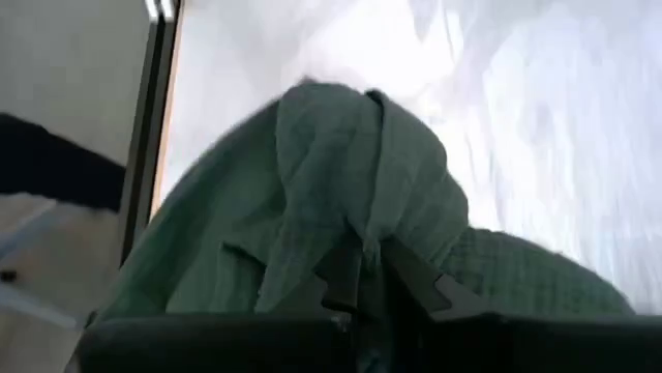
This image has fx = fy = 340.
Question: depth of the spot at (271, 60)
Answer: 249 millimeters.

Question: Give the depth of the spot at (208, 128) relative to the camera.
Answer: 239 millimeters.

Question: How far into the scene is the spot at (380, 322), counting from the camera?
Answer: 89 millimeters.

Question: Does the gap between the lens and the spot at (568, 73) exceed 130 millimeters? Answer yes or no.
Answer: Yes.

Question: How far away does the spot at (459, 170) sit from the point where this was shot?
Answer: 220 millimeters.

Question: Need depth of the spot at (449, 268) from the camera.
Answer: 113 millimeters.

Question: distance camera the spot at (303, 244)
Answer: 116 millimeters.

